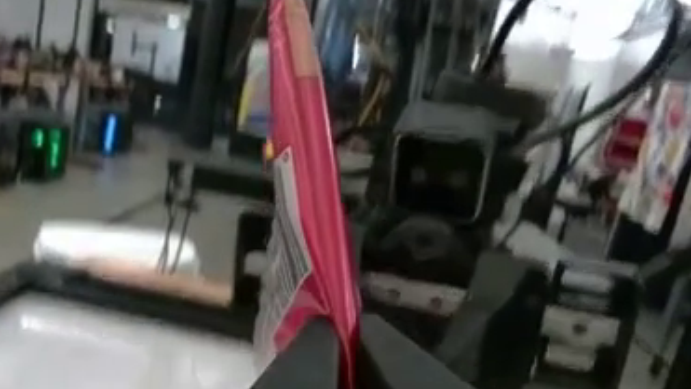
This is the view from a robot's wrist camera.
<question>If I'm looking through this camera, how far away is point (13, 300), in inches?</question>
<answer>24.5 inches</answer>
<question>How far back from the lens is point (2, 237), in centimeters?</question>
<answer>331.7 centimeters</answer>
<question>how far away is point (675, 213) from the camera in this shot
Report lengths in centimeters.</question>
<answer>390.1 centimeters</answer>
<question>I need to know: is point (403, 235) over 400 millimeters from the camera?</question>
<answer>no</answer>
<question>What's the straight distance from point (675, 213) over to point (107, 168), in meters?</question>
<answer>4.498 meters</answer>
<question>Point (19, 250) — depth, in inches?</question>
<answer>125.0 inches</answer>
